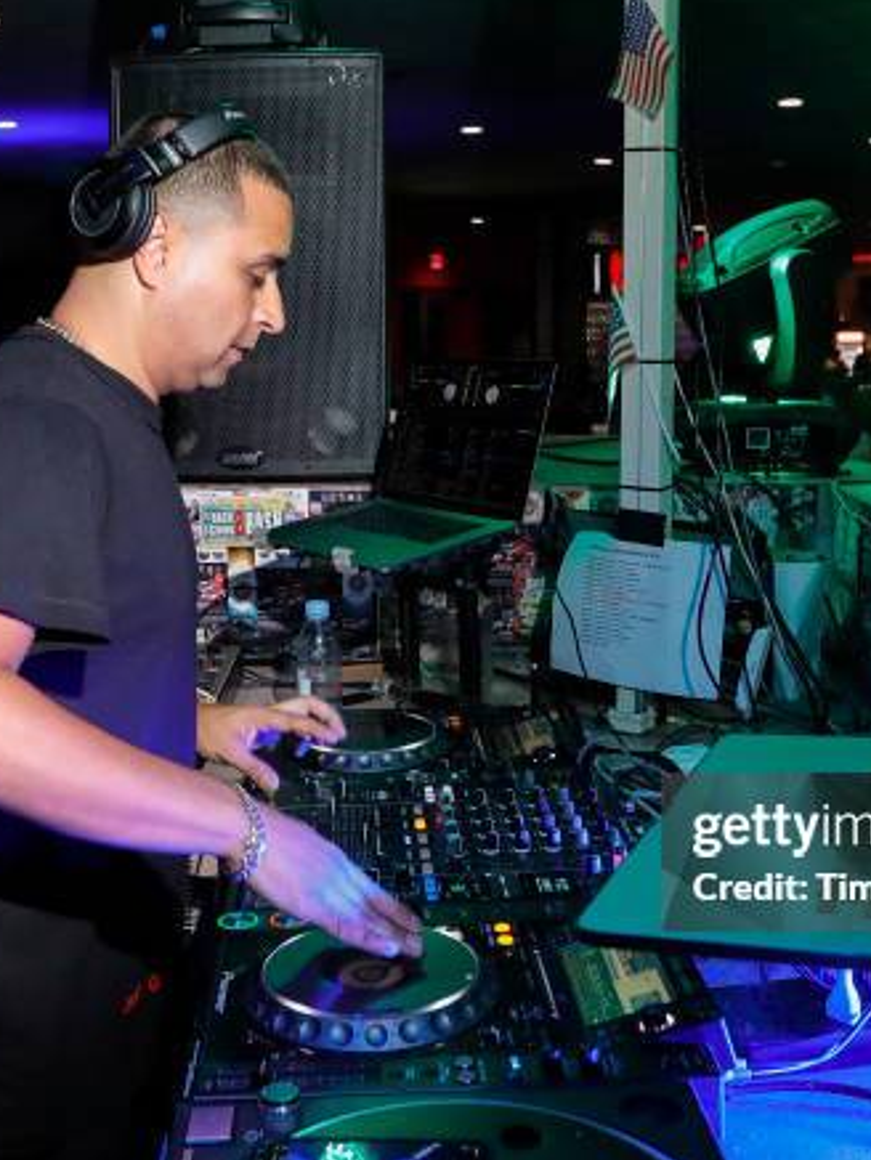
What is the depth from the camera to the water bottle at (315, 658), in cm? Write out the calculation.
Edge pixels: (316, 598), (318, 699)
Real size across the line of sight ≈ 16.3 cm
Size in the image = √((318 - 316)² + (699 - 598)²) = 101 px
Focal length ≈ 1430 px
Distance from the camera = focal length × real size / size in the image = 1430 × 16.3 / 101 = 230.8 cm
